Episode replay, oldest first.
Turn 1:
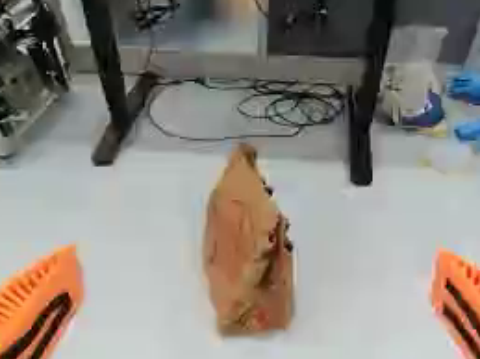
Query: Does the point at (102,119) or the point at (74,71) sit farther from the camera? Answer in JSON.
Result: {"answer": "point at (74,71)"}
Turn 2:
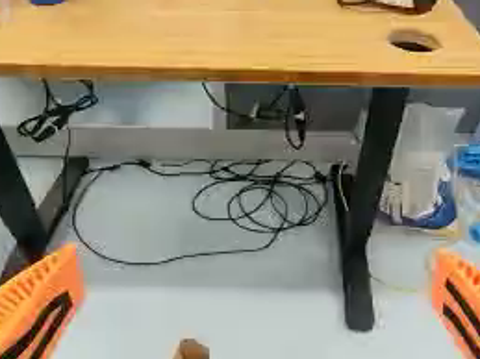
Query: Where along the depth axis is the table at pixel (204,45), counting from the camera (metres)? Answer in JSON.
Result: {"answer_m": 0.67}
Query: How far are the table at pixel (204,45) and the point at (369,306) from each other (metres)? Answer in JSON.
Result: {"answer_m": 0.75}
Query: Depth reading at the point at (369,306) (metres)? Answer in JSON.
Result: {"answer_m": 1.08}
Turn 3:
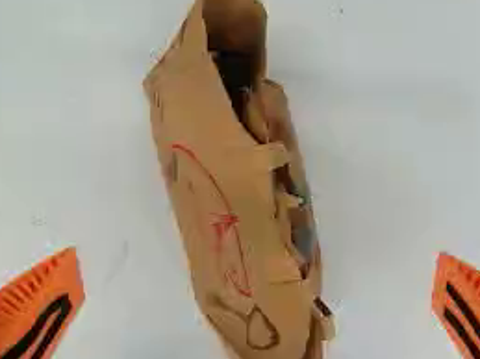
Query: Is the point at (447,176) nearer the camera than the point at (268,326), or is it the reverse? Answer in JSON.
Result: {"answer": "point at (268,326)"}
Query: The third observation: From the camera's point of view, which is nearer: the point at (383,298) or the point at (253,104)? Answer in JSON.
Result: {"answer": "point at (253,104)"}
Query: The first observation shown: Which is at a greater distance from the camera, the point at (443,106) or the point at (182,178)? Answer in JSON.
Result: {"answer": "point at (443,106)"}
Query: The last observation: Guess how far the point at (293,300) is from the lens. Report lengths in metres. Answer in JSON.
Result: {"answer_m": 0.38}
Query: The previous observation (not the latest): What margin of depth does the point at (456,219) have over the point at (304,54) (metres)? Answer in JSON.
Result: {"answer_m": 0.67}
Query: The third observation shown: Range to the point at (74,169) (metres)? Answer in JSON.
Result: {"answer_m": 0.67}
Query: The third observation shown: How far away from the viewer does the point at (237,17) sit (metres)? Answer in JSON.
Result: {"answer_m": 0.34}
